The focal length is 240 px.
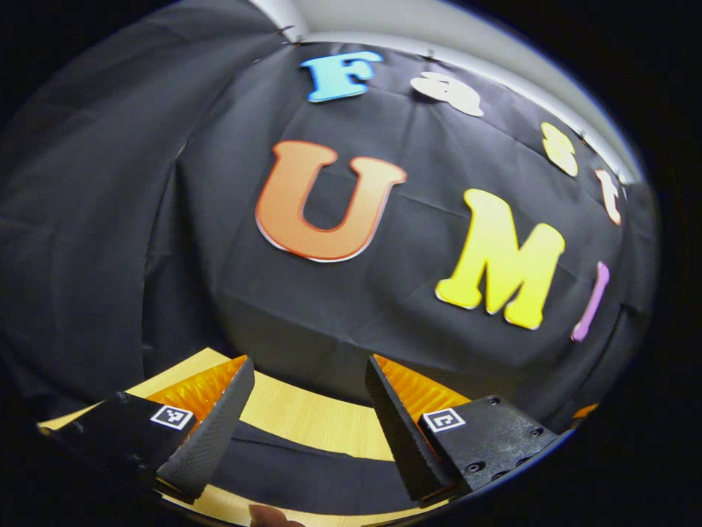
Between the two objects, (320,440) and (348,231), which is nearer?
(320,440)

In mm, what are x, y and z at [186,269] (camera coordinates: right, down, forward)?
(-432, 17, 506)

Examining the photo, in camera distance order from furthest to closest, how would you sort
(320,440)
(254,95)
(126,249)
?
(254,95) > (126,249) > (320,440)

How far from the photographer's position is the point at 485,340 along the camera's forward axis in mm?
451

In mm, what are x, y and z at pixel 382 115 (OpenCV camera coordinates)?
(105, -456, 517)

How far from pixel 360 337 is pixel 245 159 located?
55.6cm

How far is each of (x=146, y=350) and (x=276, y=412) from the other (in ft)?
1.620

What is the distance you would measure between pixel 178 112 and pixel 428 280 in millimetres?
834

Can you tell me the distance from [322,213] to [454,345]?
1.442ft

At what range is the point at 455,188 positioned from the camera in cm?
48.0

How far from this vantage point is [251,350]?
0.479m

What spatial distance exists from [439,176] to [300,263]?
1.293 ft

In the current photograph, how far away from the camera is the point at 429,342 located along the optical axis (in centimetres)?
45.4

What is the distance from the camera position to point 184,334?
1.719ft

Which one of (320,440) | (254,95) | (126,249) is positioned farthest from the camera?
(254,95)

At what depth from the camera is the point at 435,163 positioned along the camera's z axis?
493 mm

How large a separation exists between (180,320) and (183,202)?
1.250 feet

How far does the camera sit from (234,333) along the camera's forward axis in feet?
1.585

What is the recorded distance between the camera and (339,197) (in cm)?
49.7

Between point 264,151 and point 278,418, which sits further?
point 264,151

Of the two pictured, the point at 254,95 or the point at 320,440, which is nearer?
the point at 320,440

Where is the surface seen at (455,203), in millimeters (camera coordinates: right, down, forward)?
(241, -151, 477)

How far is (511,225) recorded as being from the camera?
460 mm
